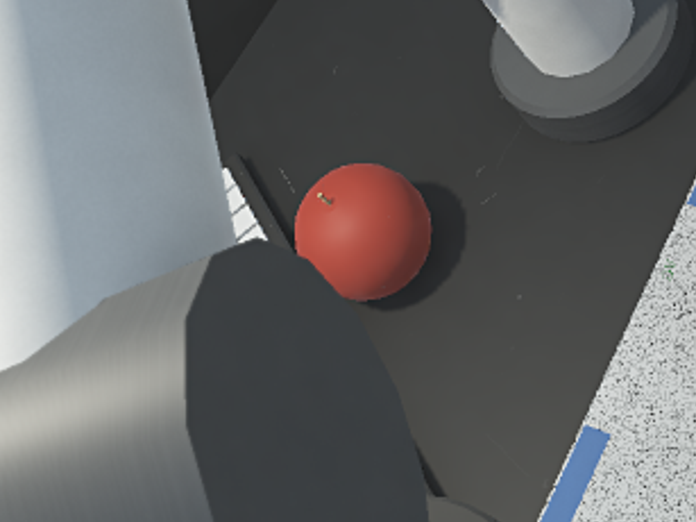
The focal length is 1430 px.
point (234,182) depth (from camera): 90.9 cm
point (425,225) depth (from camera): 79.5 cm
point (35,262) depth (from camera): 27.0 cm
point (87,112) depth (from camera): 28.1 cm
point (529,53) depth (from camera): 77.7 cm
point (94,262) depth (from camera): 27.0 cm
